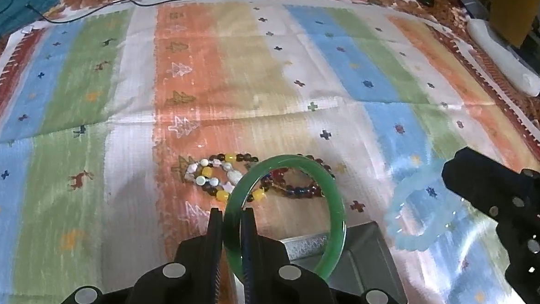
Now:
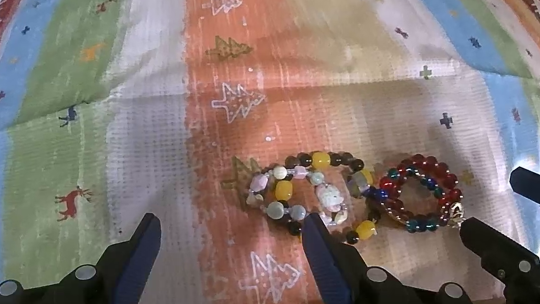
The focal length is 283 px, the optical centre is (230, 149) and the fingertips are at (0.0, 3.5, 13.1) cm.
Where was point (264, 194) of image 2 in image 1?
[194, 174]
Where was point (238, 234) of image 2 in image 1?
[179, 193]
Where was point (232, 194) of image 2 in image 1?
[177, 174]
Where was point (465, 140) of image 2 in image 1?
[342, 146]
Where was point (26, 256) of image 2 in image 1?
[41, 215]
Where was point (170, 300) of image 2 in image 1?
[137, 227]
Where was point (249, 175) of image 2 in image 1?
[187, 164]
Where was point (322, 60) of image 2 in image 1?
[238, 103]
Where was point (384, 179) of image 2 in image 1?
[273, 168]
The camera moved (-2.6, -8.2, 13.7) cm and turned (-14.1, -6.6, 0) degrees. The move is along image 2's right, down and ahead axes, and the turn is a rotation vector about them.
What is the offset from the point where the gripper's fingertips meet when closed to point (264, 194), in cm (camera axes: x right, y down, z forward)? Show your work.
Match in image 1: (194, 174)
Lens distortion: small
Corrected for the turn = (194, 174) rotated by (14.1, 6.6, 0) degrees = (227, 104)
Disparity in y = 104 − 194 = -90 px
Pixels from centre = 104 − 149 = -45 px
Depth = (focal length × move down − pixels from centre × move ahead) / disparity = (283 × (-8.2) − (-45) × 13.7) / (-90) = (-2320.6 − (-616.5)) / (-90) = -1704.1 / (-90) = 18.9 cm
Right of the camera = (x − centre x) × depth / focal length = (264 − 230) × 18.9 / 283 = 2.3 cm
Down from the camera = (y − centre y) × depth / focal length = (194 − 149) × 18.9 / 283 = 3.0 cm
Offset = (right, down, depth) − fingertips = (2.3, 3.0, 18.9) − (0.0, 3.5, 13.1) = (2.3, -0.5, 5.8) cm
Between the fingers? no
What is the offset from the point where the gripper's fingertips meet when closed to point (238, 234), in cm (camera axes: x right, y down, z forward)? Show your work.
Match in image 1: (179, 193)
Lens distortion: small
Corrected for the turn = (179, 193) rotated by (14.1, 6.6, 0) degrees = (213, 123)
Disparity in y = 123 − 234 = -111 px
Pixels from centre = 123 − 149 = -26 px
Depth = (focal length × move down − pixels from centre × move ahead) / disparity = (283 × (-8.2) − (-26) × 13.7) / (-111) = (-2320.6 − (-356.2)) / (-111) = -1964.4 / (-111) = 17.7 cm
Right of the camera ≈ 0.5 cm
Down from the camera ≈ 5.5 cm
Offset = (right, down, depth) − fingertips = (0.5, 5.5, 17.7) − (0.0, 3.5, 13.1) = (0.5, 2.0, 4.6) cm
Between the fingers? no
